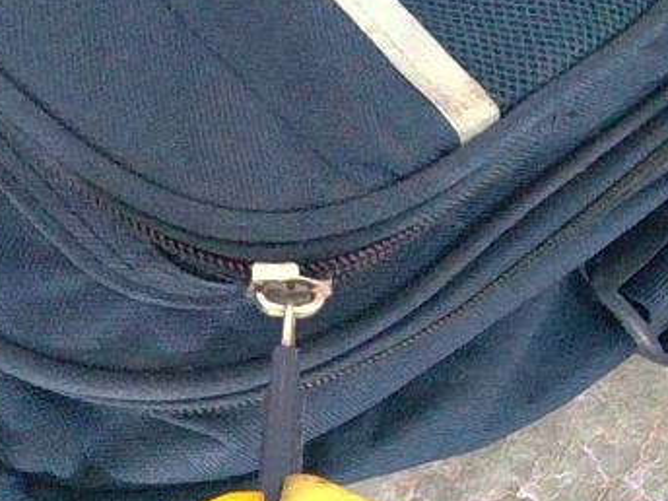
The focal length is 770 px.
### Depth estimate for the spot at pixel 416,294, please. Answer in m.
0.163 m from the camera.

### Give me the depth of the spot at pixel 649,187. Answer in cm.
That's 18.5 cm.

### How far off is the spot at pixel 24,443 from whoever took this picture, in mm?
172 mm or so.

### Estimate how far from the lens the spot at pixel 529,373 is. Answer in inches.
The camera is 8.4 in from the spot at pixel 529,373.

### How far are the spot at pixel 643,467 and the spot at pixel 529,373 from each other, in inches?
The distance is about 2.7 in.

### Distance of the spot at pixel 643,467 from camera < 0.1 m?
no

